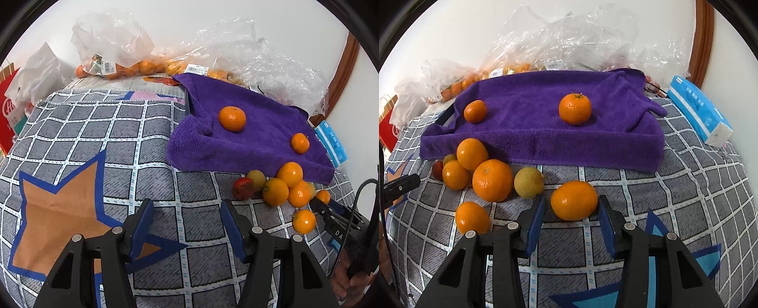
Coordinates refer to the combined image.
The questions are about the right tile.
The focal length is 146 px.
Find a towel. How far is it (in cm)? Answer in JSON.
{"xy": [532, 113], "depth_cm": 20.5}
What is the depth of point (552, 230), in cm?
10.7
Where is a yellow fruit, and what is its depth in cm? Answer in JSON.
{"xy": [529, 181], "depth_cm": 11.5}
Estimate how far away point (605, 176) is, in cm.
14.0
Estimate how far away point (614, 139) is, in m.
0.13
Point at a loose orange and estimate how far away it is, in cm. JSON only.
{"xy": [574, 200], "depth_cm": 9.9}
